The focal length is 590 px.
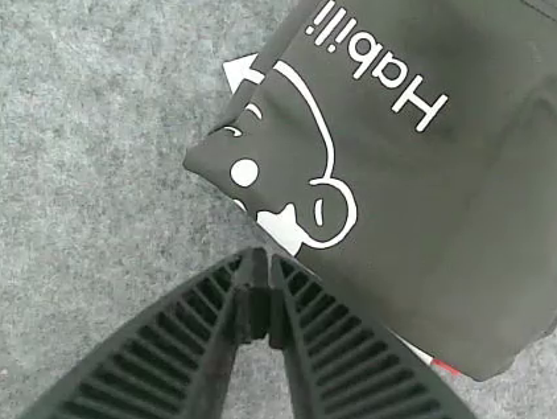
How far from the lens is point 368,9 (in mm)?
249

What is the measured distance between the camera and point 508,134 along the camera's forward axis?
0.245 metres

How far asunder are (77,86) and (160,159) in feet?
0.163

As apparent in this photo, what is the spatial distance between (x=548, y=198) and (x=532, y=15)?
0.250 feet

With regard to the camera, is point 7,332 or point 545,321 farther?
point 7,332

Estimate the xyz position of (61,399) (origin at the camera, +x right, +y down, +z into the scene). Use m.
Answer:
(-0.031, 0.027, 0.088)

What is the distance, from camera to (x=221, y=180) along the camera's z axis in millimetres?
235

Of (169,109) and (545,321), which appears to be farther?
(169,109)

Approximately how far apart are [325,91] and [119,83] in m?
0.100

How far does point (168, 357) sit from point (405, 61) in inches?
7.33

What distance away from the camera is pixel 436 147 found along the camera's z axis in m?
0.246

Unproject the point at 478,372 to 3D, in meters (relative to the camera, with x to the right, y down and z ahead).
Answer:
(0.082, 0.067, 0.247)

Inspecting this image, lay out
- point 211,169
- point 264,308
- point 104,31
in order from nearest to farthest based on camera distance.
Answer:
point 264,308, point 211,169, point 104,31

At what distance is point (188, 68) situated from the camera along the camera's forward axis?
0.937ft

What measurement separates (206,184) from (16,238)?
3.47 inches

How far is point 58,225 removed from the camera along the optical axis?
0.922 feet

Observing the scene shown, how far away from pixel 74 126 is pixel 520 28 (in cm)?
20.1

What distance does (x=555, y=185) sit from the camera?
24.3 centimetres

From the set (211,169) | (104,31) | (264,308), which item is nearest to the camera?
(264,308)

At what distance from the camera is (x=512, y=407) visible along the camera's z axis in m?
0.347

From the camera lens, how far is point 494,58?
243mm

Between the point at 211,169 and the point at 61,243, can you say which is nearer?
the point at 211,169

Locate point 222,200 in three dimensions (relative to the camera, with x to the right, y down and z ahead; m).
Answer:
(-0.028, -0.005, 0.296)
